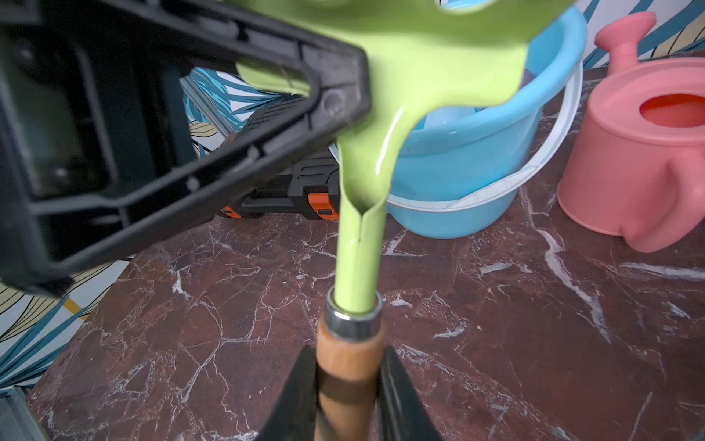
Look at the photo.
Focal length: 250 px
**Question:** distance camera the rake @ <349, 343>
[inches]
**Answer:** 2.8 inches.

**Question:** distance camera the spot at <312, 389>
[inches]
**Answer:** 2.9 inches.

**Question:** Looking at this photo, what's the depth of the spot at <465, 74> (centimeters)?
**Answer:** 6.4 centimeters.

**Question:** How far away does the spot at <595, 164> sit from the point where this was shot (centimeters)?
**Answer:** 22.3 centimeters.

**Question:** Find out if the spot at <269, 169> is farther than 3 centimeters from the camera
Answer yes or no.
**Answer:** Yes.

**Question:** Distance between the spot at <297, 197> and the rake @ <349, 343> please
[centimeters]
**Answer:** 32.5 centimeters.

